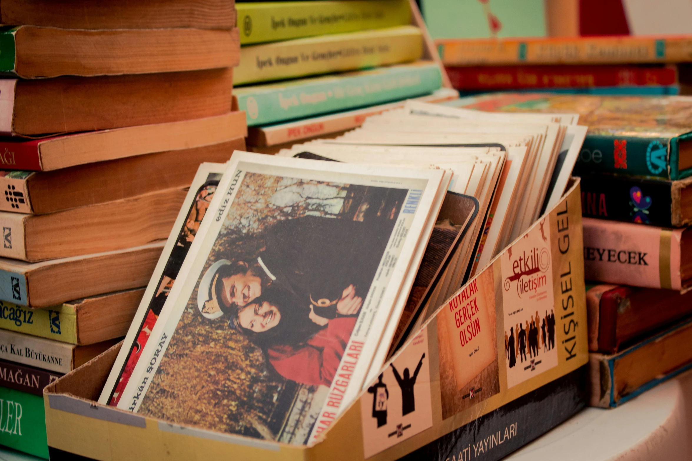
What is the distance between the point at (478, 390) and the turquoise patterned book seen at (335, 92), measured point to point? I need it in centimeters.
29.1 cm or so.

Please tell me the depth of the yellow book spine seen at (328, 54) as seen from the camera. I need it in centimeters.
77.1 cm.

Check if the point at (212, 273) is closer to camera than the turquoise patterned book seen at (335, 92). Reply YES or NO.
YES

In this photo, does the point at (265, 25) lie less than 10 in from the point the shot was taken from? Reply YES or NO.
NO

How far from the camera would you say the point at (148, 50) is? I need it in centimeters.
Roughly 59.1 cm.

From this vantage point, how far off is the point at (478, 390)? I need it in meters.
Its depth is about 0.534 m.

